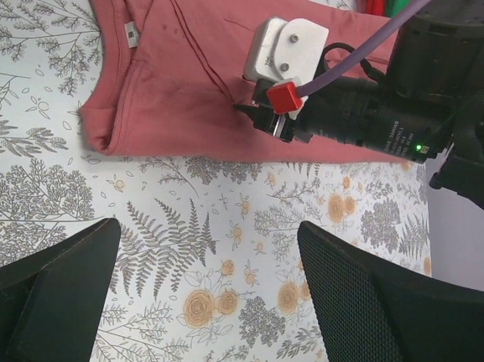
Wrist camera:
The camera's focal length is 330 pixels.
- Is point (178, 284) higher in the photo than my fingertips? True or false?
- False.
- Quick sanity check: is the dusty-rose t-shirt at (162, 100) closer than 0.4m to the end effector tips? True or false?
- True.
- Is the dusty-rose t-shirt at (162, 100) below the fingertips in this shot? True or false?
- False.
